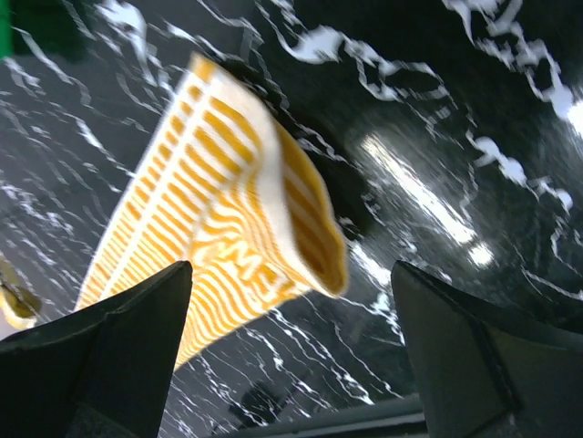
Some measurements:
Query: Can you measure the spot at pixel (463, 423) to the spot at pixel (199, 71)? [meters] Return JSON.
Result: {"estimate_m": 0.219}
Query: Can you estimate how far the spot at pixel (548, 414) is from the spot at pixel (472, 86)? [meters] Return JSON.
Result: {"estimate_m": 0.142}
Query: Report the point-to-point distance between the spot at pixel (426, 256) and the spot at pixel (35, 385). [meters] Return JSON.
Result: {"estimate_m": 0.202}
